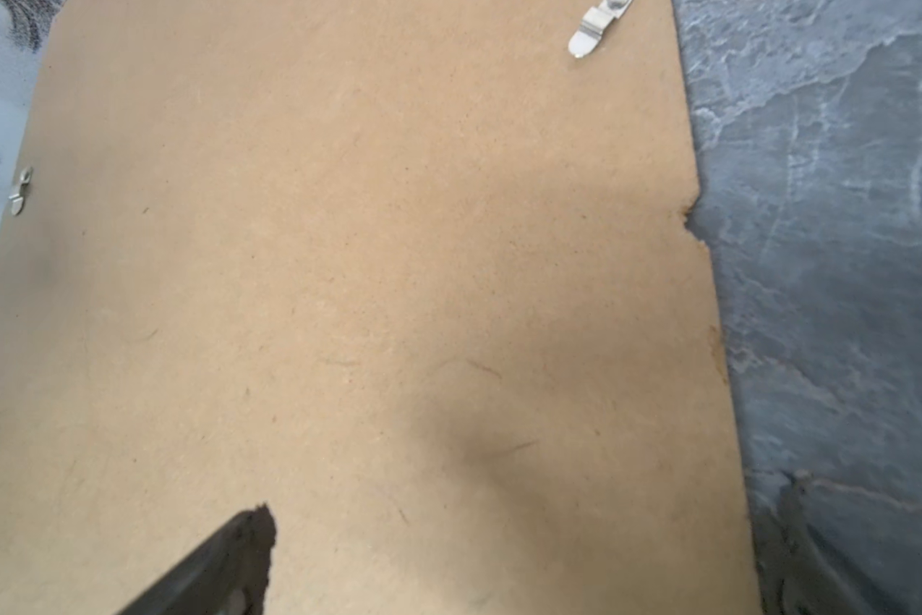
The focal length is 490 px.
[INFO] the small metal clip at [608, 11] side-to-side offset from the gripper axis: 2.6 centimeters right
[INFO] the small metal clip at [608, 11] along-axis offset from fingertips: 7.0 centimeters
